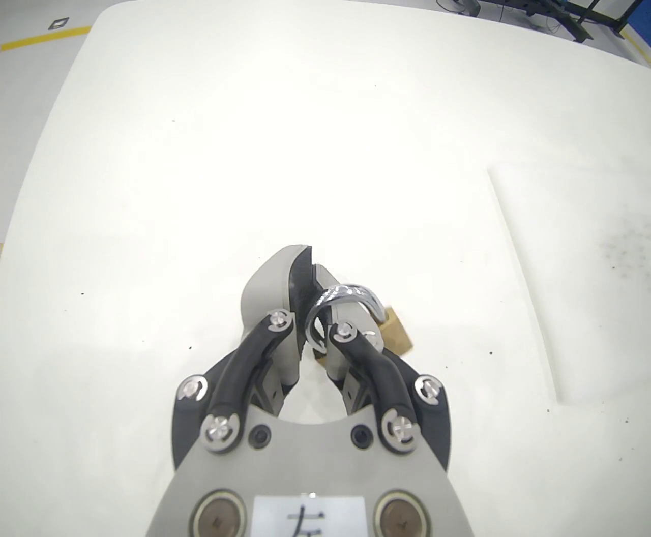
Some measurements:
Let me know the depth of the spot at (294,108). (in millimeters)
223 mm, roughly.

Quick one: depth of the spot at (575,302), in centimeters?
About 18.4 cm from the camera.

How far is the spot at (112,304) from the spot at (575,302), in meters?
About 0.354 m, straight-line.

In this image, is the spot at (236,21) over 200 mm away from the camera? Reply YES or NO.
YES.

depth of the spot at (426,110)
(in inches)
About 9.2 in.

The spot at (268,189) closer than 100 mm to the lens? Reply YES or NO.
NO.

